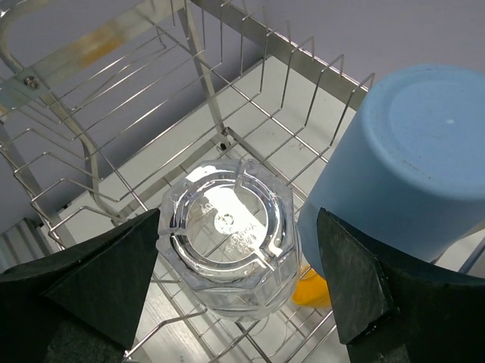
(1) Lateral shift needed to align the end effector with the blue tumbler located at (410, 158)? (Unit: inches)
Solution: right 2.4 inches
